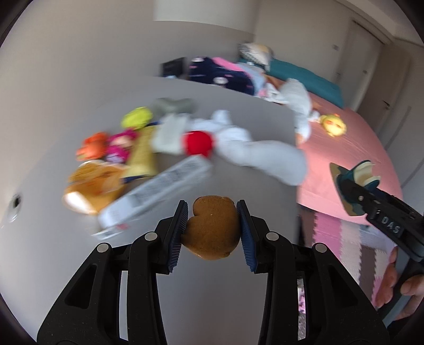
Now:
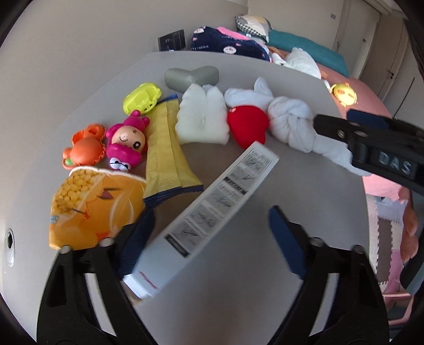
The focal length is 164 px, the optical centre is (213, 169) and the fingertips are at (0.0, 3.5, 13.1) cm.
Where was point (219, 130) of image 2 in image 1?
[178, 145]
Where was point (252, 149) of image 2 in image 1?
[193, 158]
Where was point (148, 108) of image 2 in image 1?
[138, 126]
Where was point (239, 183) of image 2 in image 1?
[177, 175]
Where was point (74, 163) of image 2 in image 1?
[84, 157]
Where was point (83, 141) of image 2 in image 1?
[92, 143]
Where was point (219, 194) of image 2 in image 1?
[163, 179]
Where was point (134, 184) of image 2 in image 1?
[119, 171]
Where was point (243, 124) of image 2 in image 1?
[194, 143]
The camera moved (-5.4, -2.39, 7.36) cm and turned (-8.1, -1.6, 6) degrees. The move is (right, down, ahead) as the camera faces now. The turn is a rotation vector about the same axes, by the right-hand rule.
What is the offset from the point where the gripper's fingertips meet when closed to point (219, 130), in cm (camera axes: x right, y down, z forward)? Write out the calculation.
In image 1: (178, 145)
Lens distortion: small
Corrected for the turn = (178, 145) rotated by (8.1, 1.6, -6) degrees = (178, 125)
Parallax in x = 178 − 219 = -41 px
Pixels from centre = 178 − 213 = -35 px
Depth = (focal length × move right − pixels from centre × move ahead) / parallax = (164 × (-5.4) − (-35) × 7.36) / (-41) = (-885.6 − (-257.6)) / (-41) = -628 / (-41) = 15.3 cm
Right of the camera = (x − centre x) × depth / focal length = (219 − 213) × 15.3 / 164 = 0.6 cm
Down from the camera = (y − centre y) × depth / focal length = (130 − 169) × 15.3 / 164 = -3.6 cm
From the fingertips = (right, down, depth) − fingertips = (0.6, -3.6, 15.3) − (0.0, 3.5, 13.1) = (0.6, -7.1, 2.2) cm
Between the fingers? no
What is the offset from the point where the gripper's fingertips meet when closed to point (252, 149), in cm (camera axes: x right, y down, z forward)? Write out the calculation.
In image 1: (193, 158)
Lens distortion: small
Corrected for the turn = (193, 158) rotated by (8.1, 1.6, -6) degrees = (195, 136)
Parallax in x = 195 − 252 = -57 px
Pixels from centre = 195 − 213 = -18 px
Depth = (focal length × move right − pixels from centre × move ahead) / parallax = (164 × (-5.4) − (-18) × 7.36) / (-57) = (-885.6 − (-132.48)) / (-57) = -753.12 / (-57) = 13.2 cm
Right of the camera = (x − centre x) × depth / focal length = (252 − 213) × 13.2 / 164 = 3.1 cm
Down from the camera = (y − centre y) × depth / focal length = (149 − 169) × 13.2 / 164 = -1.6 cm
From the fingertips = (right, down, depth) − fingertips = (3.1, -1.6, 13.2) − (0.0, 3.5, 13.1) = (3.1, -5.1, 0.1) cm
Between the fingers? no
